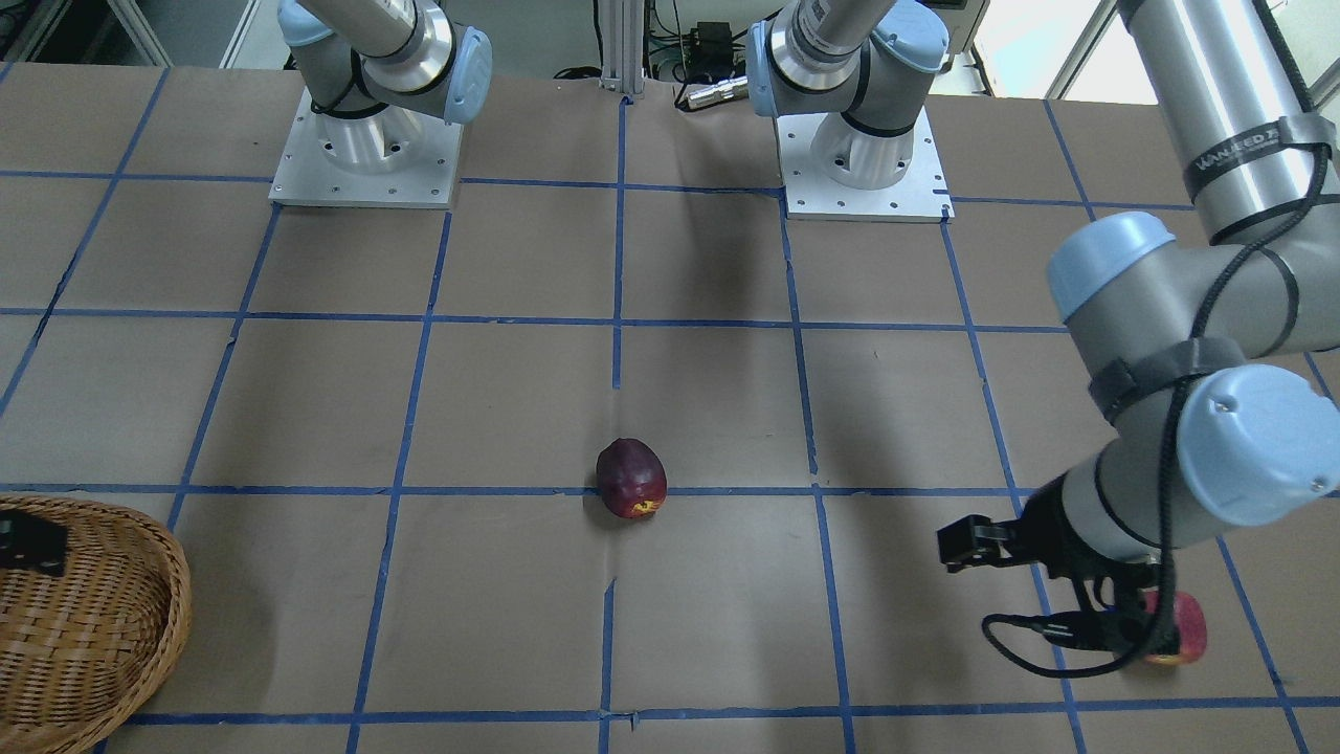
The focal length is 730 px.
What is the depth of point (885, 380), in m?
0.943
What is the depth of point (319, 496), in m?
0.831
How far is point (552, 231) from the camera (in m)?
1.038
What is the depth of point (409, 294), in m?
0.981
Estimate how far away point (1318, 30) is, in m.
2.269
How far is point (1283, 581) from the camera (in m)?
0.834
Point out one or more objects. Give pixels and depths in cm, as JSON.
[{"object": "black power adapter", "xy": [710, 49], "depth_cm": 223.2}, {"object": "aluminium frame post", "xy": [622, 20], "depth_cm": 108.6}]
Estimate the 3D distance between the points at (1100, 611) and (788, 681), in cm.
35.5
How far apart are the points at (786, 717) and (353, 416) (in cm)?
60.4
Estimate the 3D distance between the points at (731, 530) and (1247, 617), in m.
0.583
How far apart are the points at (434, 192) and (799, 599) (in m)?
0.749
